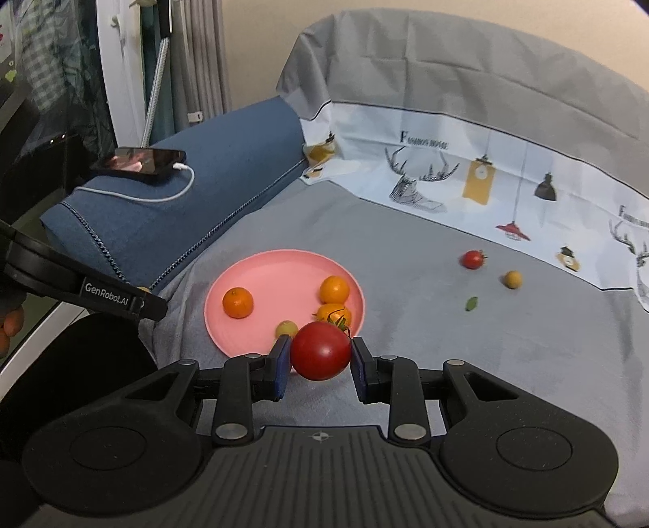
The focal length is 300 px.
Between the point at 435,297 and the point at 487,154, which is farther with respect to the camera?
the point at 487,154

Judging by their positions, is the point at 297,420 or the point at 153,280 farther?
the point at 153,280

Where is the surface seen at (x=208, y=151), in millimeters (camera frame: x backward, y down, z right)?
(-445, -200, -187)

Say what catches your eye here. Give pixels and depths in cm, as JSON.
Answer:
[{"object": "small green leaf", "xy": [471, 304], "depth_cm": 40.2}, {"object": "patterned white cloth", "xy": [467, 179], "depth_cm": 61.8}, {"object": "small yellow fruit", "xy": [512, 279], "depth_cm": 41.6}, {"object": "red tomato", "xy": [321, 350], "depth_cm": 12.9}]

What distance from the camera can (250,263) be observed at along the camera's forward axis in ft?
1.39

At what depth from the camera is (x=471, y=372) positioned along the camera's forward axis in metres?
0.08

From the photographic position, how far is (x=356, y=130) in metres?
0.68

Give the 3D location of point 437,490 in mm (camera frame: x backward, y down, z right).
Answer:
(-40, 37, 20)

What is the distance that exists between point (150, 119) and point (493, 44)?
0.89m

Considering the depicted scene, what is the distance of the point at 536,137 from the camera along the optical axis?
512 mm

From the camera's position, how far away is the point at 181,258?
408 mm

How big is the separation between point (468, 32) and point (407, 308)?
2.105ft

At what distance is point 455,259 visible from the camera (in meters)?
0.47

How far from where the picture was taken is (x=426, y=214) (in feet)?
1.88

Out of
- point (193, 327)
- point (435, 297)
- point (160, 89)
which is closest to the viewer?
point (193, 327)

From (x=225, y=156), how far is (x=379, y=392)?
0.47 meters

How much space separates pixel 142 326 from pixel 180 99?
2.516 feet

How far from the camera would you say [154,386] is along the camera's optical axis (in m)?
0.08
